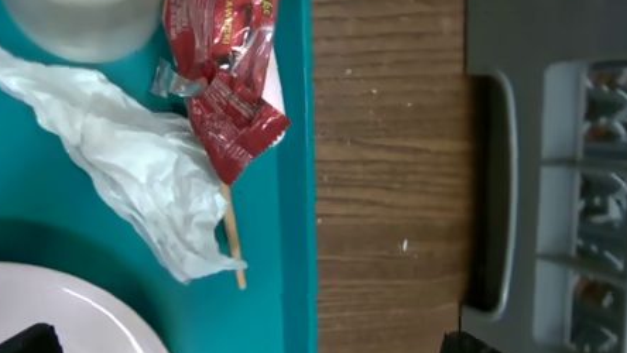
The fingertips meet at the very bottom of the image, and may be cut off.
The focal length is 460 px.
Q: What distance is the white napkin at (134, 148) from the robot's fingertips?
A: 0.138 meters
